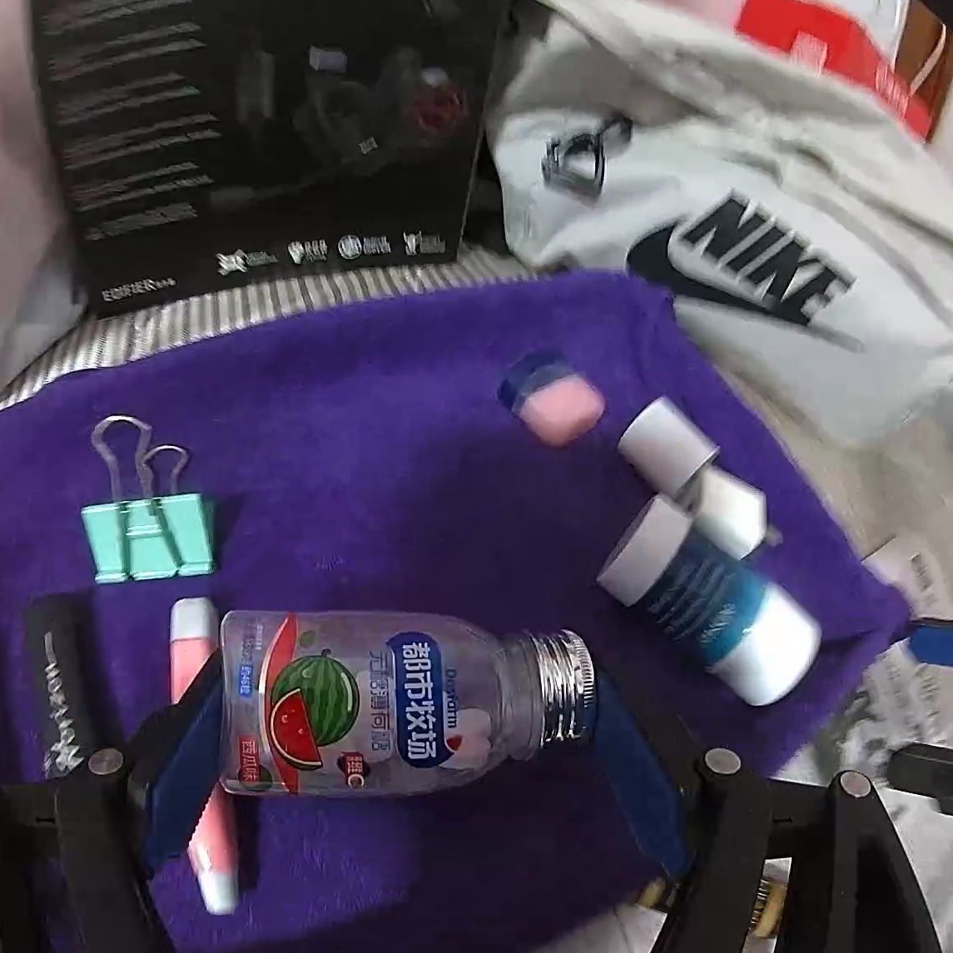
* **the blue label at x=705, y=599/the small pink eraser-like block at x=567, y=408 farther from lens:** The small pink eraser-like block.
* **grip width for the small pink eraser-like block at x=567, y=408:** 23 mm.
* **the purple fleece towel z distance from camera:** 187 mm.
